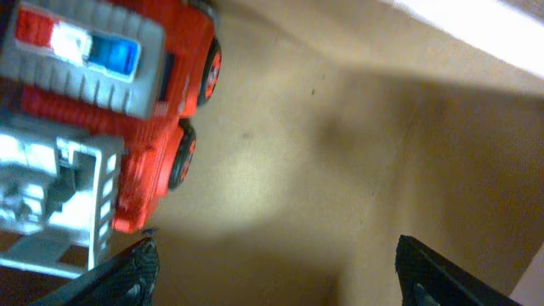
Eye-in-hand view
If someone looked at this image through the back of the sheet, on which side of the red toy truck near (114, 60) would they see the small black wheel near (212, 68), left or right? left
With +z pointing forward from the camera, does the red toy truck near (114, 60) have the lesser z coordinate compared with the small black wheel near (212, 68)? yes
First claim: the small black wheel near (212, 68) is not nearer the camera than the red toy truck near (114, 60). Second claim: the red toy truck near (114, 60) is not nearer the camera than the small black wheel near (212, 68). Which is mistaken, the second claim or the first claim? the second claim
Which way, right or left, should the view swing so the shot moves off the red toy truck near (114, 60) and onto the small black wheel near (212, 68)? right
